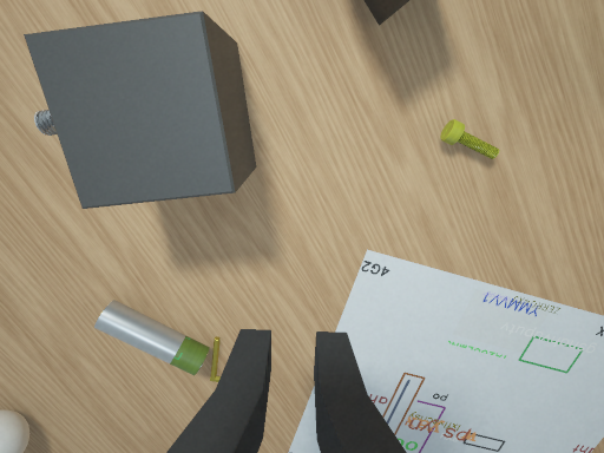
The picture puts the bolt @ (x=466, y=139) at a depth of 6.6 inches.
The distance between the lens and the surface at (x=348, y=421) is 2.9 inches.
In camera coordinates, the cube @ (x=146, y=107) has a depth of 4.6 inches.
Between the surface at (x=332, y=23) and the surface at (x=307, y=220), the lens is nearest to the surface at (x=332, y=23).
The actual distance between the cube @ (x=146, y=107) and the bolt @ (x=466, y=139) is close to 5.6 inches.
